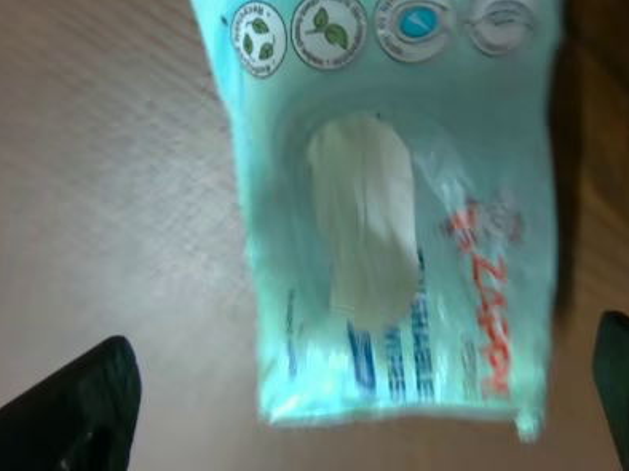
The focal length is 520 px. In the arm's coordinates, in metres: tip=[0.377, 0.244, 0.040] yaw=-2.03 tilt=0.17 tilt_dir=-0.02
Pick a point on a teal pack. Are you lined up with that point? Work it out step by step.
Teal pack: pixel (403, 31)
Going straight down, the gripper lands at: (354, 331)
Offset right in the picture ~ 0.009 m
Offset up in the picture ~ 0.060 m
Picture right, in the arm's axes = (cos(yaw), sin(yaw)) = (cos(-2.03), sin(-2.03)) = (-0.443, -0.896)
Picture up, in the arm's axes = (-sin(yaw), cos(yaw)) = (0.896, -0.443)
Move = offset right * picture right + offset up * picture up = 0.009 * (-0.443, -0.896) + 0.060 * (0.896, -0.443) = (0.050, -0.035) m
Target = tip + move = (0.377, 0.244) + (0.050, -0.035) = (0.427, 0.209) m
Length of the move = sqrt(0.050**2 + (-0.035)**2) = 0.061 m
Lined up (within 0.02 m)? 0.061 >= 0.02, so no
